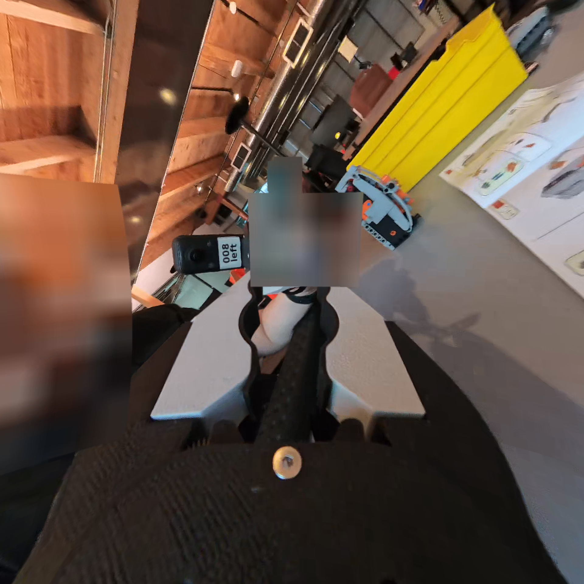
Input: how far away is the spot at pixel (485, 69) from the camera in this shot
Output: Depth: 33.6 cm.
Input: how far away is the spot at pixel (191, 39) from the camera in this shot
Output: Depth: 243.3 cm.
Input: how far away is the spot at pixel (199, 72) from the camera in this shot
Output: Depth: 410.4 cm.
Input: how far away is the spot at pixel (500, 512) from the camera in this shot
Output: Depth: 4.7 cm.
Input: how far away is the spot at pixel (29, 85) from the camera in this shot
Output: Depth: 226.8 cm.
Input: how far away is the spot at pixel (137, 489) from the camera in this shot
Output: Depth: 4.6 cm.
